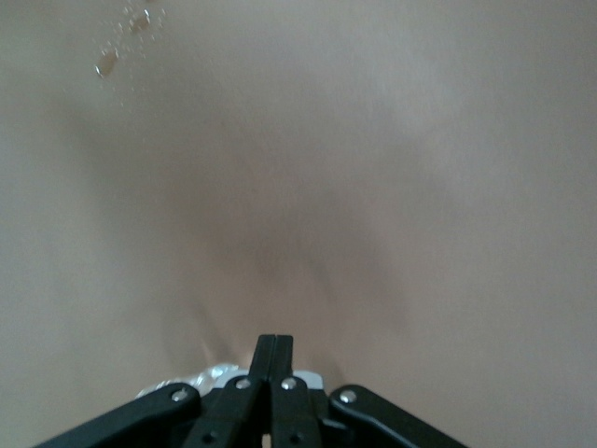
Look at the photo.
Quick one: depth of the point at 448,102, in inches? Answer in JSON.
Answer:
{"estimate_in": 7.7}
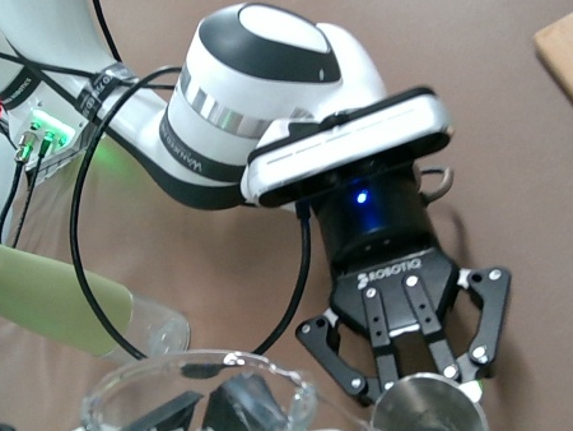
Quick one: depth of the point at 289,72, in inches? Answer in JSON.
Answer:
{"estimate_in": 12.7}
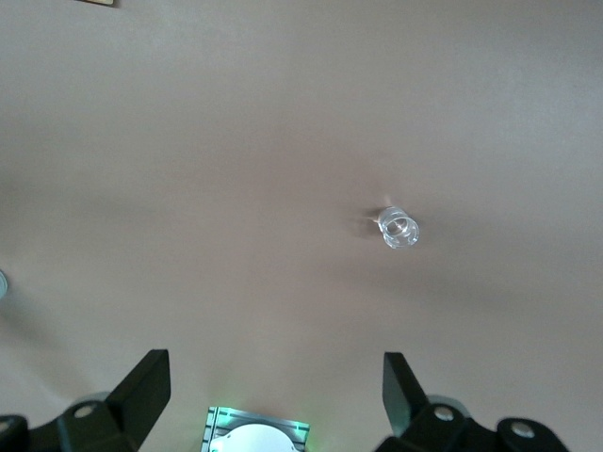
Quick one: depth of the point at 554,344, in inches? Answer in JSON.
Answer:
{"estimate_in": 24.8}
